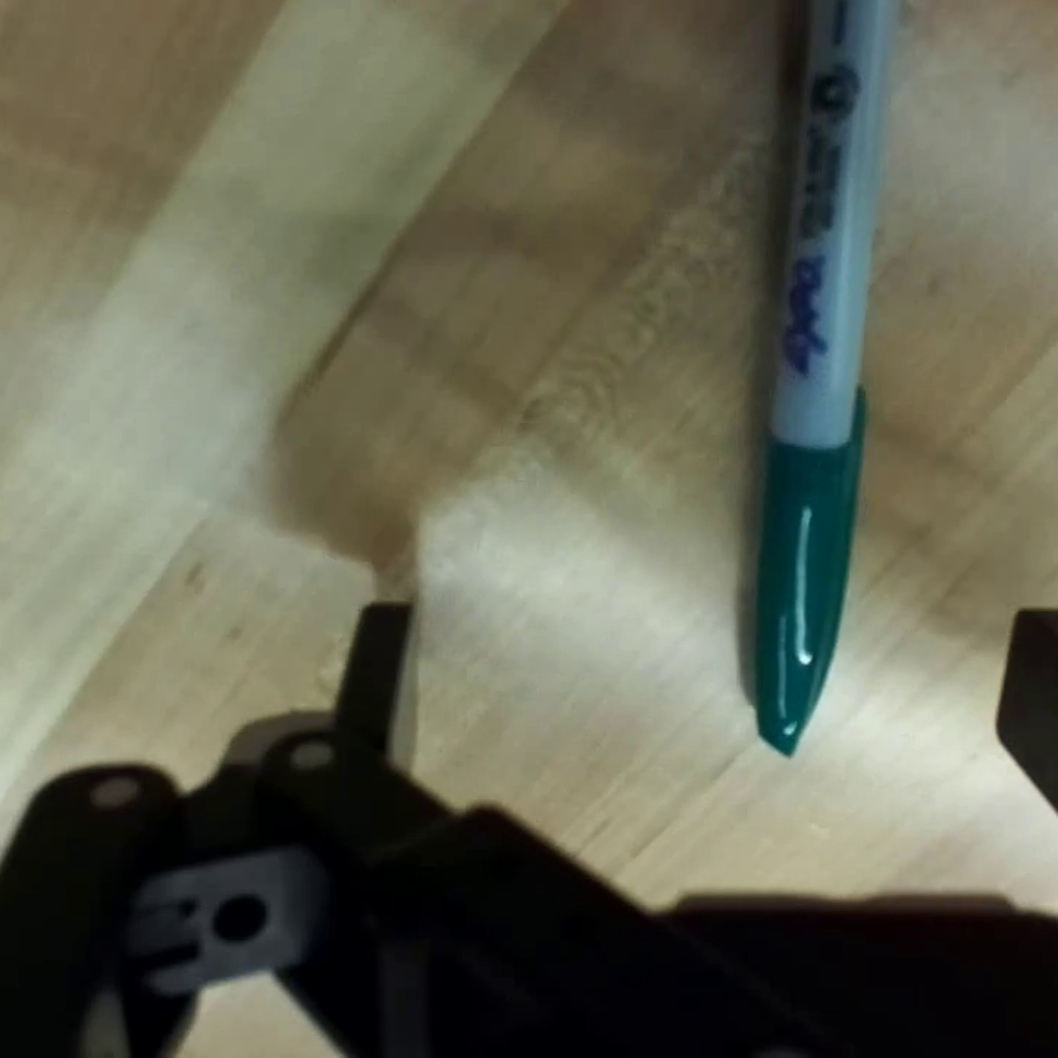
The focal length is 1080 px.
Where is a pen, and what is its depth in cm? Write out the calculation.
Position in the image: (822, 310)
Edge pixels: (773, 371), (859, 379)
Size in pixels = √((859 − 773)² + (379 − 371)²) = 86 px
True size ≈ 1.1 cm
Distance from the camera = focal length × true size ÷ size in pixels = 1080 × 1.1 ÷ 86 = 13.8 cm
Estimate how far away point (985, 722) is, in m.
0.173
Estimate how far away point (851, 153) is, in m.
0.129
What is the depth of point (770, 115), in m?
0.132
